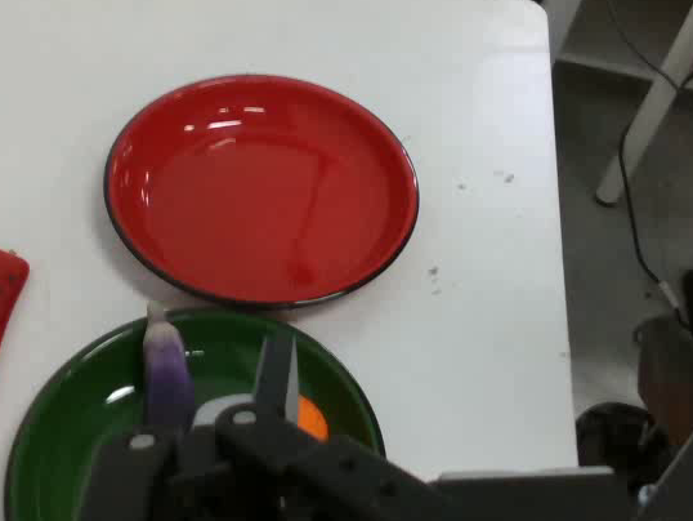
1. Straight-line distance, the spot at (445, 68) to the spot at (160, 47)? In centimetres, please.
27.5 centimetres
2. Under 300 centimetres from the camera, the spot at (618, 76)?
yes
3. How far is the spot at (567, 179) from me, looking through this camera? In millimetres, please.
1651 millimetres
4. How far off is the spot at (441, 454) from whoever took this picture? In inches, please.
20.4 inches
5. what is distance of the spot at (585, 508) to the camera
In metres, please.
0.109 metres
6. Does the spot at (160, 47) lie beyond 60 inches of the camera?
no
